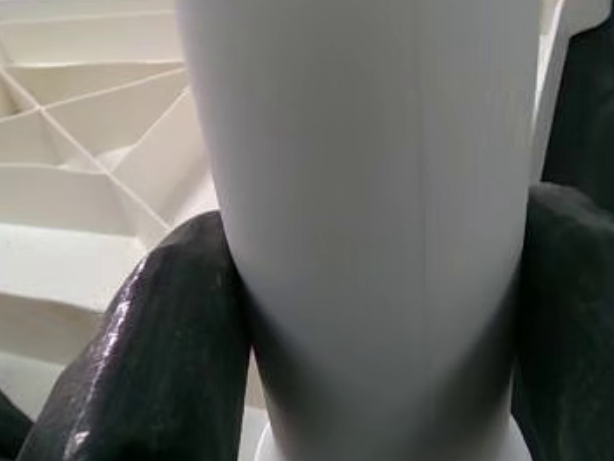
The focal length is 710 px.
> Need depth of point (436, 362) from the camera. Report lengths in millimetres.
75 millimetres
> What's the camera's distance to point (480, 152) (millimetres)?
66 millimetres
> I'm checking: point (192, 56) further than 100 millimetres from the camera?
no
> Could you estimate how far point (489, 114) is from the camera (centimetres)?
6.5 centimetres
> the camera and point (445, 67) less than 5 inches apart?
yes
